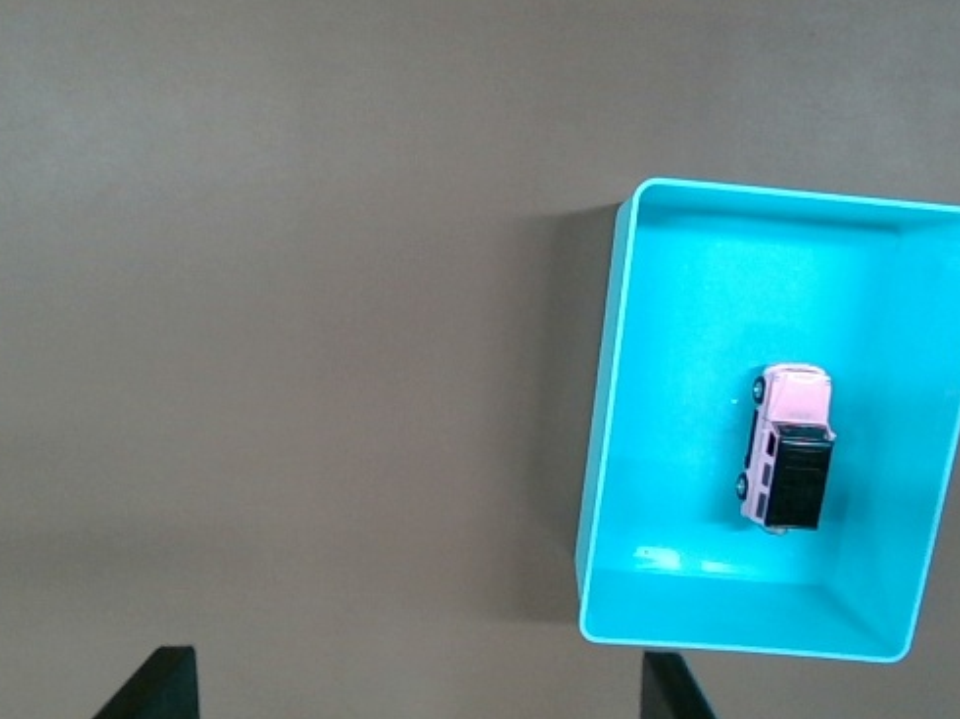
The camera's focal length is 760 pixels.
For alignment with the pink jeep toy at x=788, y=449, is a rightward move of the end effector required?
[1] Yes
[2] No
[1] Yes
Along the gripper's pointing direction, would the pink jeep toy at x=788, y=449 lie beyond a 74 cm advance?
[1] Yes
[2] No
[2] No
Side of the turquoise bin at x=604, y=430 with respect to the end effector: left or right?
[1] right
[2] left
[1] right
